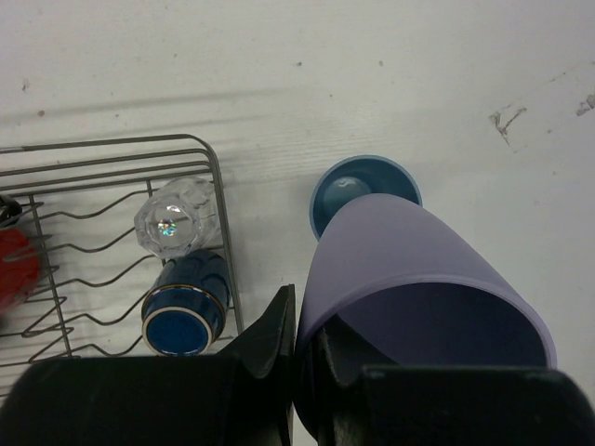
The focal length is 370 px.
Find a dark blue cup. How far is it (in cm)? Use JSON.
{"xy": [187, 302], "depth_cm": 25.7}
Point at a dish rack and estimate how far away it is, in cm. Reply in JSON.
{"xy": [81, 200], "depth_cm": 34.5}
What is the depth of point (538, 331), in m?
0.11
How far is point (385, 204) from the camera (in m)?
0.19
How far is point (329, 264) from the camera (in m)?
0.13
